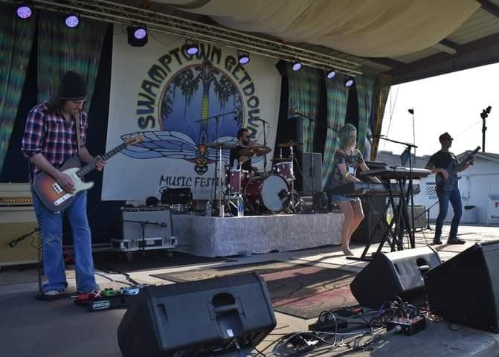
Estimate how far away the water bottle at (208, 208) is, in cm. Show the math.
Edges: (208, 200), (208, 216)
Actual size parallel to the image plane ~ 21.4 cm
Size in the image = 216 - 200 = 16 px
Focal length ~ 450 px
Distance = focal length * actual size / size in the image = 450 * 21.4 / 16 = 601.9 cm
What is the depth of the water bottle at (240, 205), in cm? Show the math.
Edges: (239, 194), (240, 216)
Actual size parallel to the image plane ~ 30.3 cm
Size in the image = sqrt((240 - 239)**2 + (216 - 194)**2) = 22 px
Distance = focal length * actual size / size in the image = 450 * 30.3 / 22 = 619.8 cm
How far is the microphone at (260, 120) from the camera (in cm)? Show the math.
Edges: (253, 118), (268, 122)
Actual size parallel to the image plane ~ 29.5 cm
Size in the image = sqrt((268 - 253)**2 + (122 - 118)**2) = 16 px
Distance = focal length * actual size / size in the image = 450 * 29.5 / 16 = 829.7 cm
